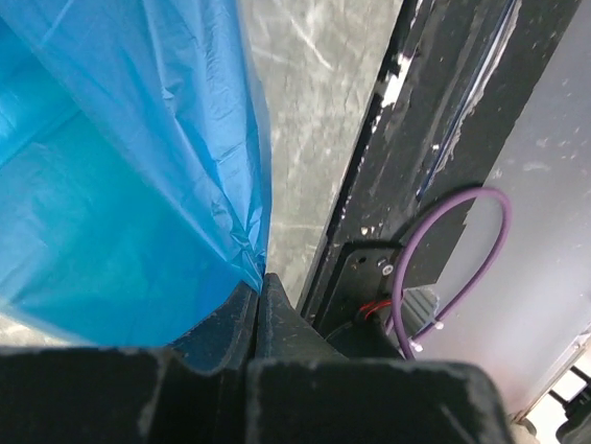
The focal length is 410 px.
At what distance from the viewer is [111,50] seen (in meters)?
0.167

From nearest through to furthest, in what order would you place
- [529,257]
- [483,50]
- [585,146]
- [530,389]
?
1. [483,50]
2. [585,146]
3. [529,257]
4. [530,389]

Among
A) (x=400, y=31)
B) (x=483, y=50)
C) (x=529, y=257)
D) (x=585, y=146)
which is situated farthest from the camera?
(x=529, y=257)

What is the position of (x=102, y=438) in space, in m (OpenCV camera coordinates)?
(-0.014, 0.016, 0.029)

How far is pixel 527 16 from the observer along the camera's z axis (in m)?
0.251

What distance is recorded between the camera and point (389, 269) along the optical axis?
33.4cm

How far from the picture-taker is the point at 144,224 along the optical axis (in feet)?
0.737

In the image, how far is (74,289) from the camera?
0.225m

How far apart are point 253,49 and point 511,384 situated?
654 mm

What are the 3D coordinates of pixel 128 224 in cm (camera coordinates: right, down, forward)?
(-9.2, 0.1, 22.2)

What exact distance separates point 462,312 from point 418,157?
22.5cm

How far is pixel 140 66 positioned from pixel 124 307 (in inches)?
5.50

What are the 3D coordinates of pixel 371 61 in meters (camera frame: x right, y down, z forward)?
(0.042, -0.090, 0.232)

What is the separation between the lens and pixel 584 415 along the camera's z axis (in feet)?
5.367

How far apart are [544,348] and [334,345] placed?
0.433m

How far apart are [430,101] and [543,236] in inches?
9.32

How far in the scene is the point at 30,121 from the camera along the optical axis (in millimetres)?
182

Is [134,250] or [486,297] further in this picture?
[486,297]

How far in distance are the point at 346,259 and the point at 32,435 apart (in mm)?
288

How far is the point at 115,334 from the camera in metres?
0.244

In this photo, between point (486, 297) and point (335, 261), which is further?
point (486, 297)

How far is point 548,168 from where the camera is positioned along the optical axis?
347 millimetres

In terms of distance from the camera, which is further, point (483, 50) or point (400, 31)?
point (483, 50)
